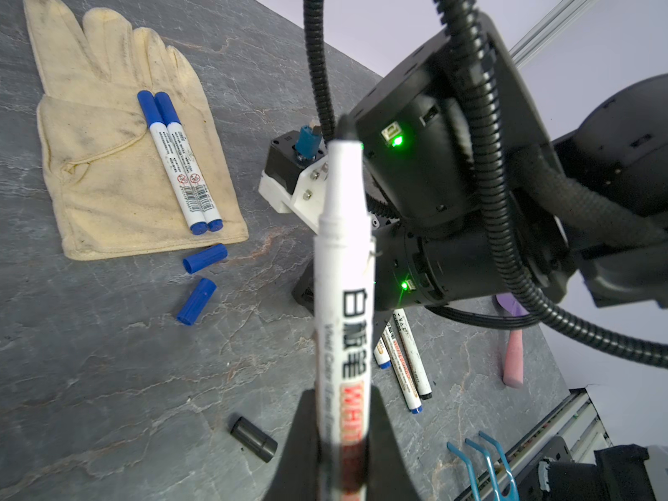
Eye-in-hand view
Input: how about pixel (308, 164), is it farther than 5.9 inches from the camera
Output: Yes.
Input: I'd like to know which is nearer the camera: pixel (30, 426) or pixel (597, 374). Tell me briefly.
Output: Pixel (30, 426) sits closer.
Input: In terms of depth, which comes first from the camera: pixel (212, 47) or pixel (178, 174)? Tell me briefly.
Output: Pixel (178, 174) is closer.
